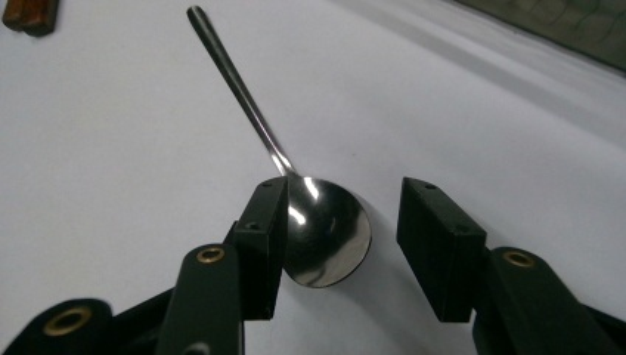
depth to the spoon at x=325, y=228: 0.11 m
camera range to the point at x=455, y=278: 0.07 m
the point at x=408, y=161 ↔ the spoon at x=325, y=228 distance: 0.05 m
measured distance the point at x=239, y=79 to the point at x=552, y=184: 0.15 m
